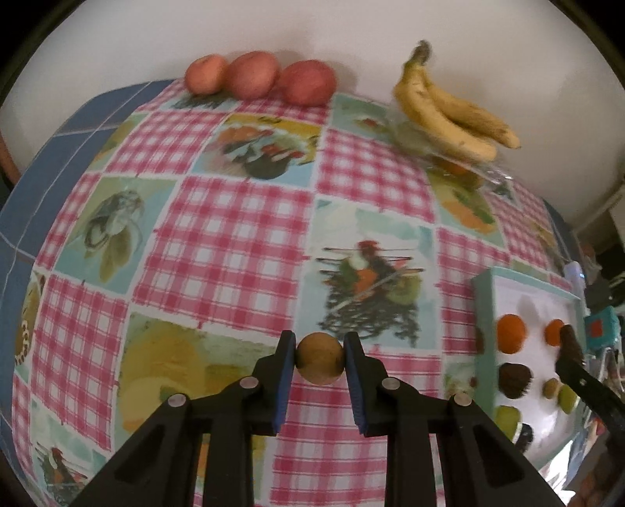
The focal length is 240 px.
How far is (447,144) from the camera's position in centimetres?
20.7

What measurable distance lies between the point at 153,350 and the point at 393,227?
216 mm

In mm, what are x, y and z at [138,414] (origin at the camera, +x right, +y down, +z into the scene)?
(-122, 96, 109)

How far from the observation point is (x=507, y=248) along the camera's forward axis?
0.753 feet

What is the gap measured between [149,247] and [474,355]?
291mm

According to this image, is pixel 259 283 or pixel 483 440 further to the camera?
pixel 259 283

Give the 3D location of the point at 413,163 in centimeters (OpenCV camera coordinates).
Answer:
(11.9, -13.7, 25.7)

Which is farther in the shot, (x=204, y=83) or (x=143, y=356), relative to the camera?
(x=204, y=83)

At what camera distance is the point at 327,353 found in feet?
0.34

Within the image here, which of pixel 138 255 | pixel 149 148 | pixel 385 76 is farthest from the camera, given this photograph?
pixel 385 76

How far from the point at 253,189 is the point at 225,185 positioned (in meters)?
0.03

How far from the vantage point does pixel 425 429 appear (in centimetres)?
5.1

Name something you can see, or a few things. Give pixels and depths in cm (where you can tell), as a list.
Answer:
- clear glass dish [465, 164]
- small round brown fruit [319, 363]: 10.4 cm

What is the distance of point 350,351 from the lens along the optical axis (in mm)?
98

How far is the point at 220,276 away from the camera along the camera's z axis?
0.526 feet

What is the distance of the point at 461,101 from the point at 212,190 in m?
0.31

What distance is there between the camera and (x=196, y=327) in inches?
5.65

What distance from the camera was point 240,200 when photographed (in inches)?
7.33
